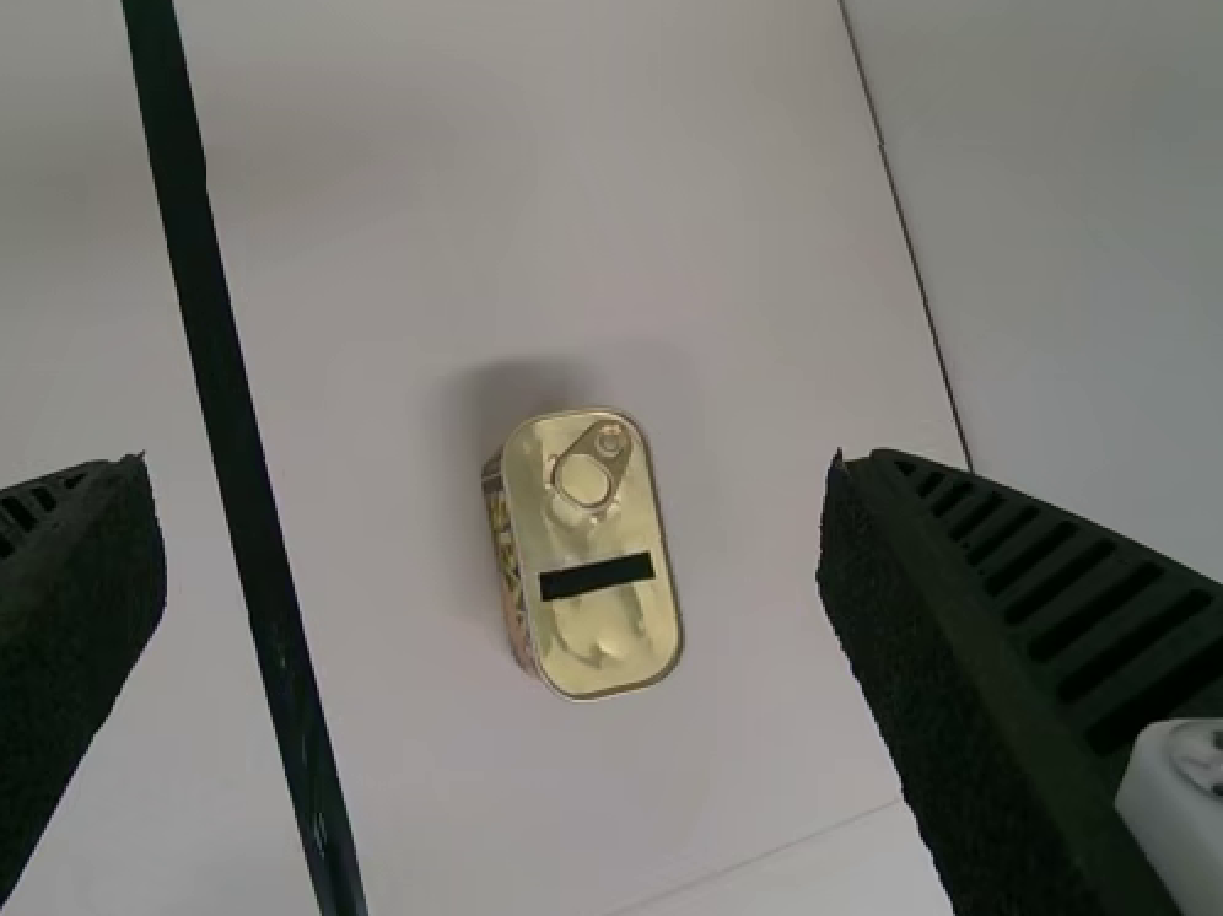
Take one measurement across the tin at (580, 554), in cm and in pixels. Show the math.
Actual size ~ 10.1 cm
Opposite edges: (553, 414), (608, 696)
Size in the image = sqrt((608 - 553)**2 + (696 - 414)**2) = 287 px
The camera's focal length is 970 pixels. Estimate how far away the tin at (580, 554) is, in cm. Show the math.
Depth = focal length * actual size / size in the image = 970 * 10.1 / 287 = 34.1 cm
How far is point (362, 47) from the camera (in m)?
0.40
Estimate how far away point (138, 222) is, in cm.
36.4
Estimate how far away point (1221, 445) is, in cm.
33.6
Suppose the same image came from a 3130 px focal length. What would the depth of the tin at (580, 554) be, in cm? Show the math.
Depth = focal length * actual size / size in the image = 3130 * 10.1 / 287 = 110.1 cm
